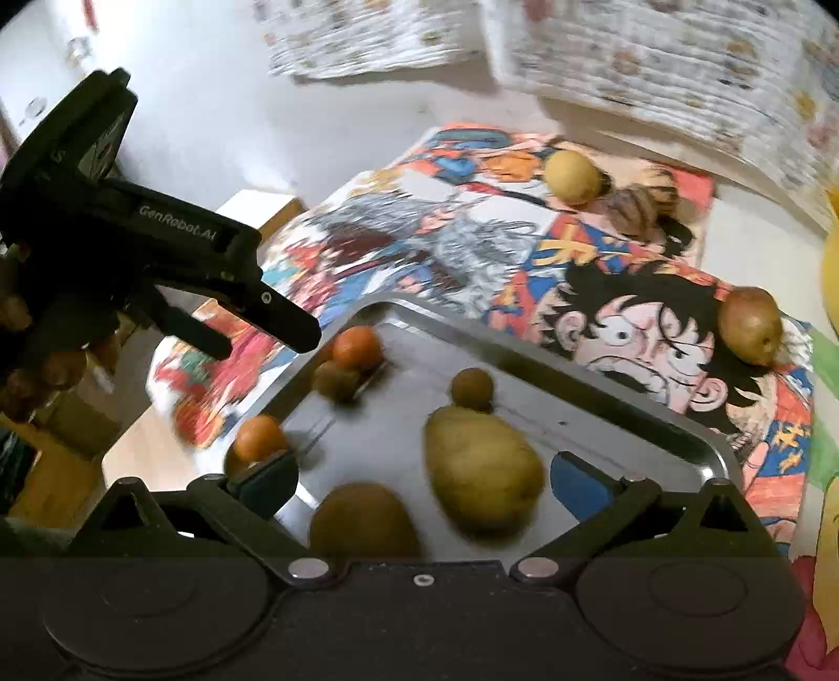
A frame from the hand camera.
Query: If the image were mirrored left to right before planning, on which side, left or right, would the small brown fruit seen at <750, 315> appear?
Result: Left.
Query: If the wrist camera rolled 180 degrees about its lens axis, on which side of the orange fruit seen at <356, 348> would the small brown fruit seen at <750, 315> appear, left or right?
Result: Left.
